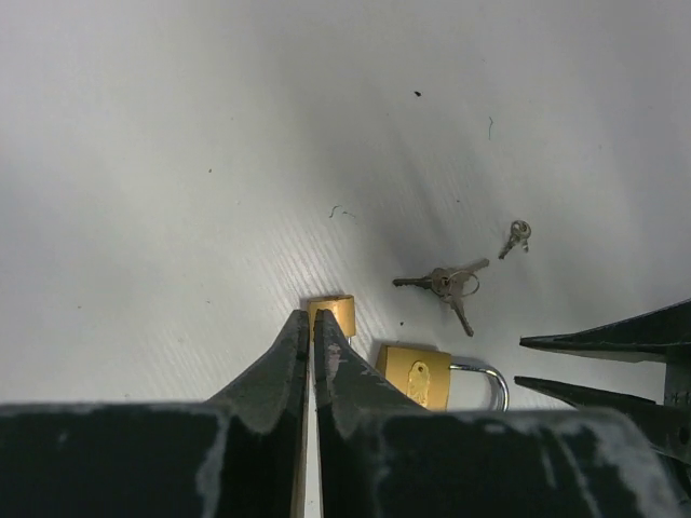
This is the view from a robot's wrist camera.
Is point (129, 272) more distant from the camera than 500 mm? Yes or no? No.
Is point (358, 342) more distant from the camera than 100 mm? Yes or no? Yes.
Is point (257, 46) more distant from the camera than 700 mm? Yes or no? No.
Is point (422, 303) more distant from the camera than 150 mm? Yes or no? Yes.
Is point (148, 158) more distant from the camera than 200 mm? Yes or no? Yes.
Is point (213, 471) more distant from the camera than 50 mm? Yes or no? No.
